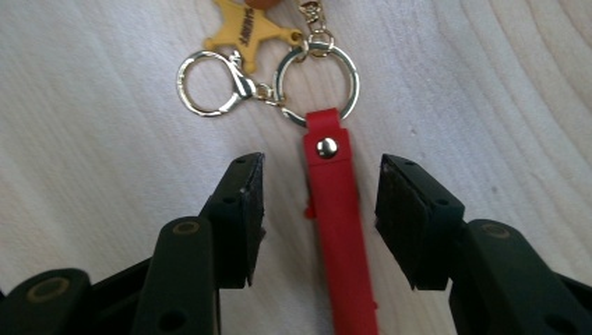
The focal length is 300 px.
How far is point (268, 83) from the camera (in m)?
0.111
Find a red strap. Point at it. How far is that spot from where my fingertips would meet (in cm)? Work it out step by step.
Where the fingertips would meet: at (319, 185), depth: about 11.2 cm
Red strap: at (338, 210), depth: about 9.7 cm
Forward = object depth - fingertip depth = 9.7 - 11.2 = -1.5 cm
Right of the fingertips: about 0.5 cm
Down from the fingertips: about 0.7 cm
Total distance = sqrt(forward^2 + right^2 + down^2) = sqrt((-1.5)^2 + 0.5^2 + 0.7^2) = 1.7 cm
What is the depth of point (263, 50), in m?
0.109
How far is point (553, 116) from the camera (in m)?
0.114
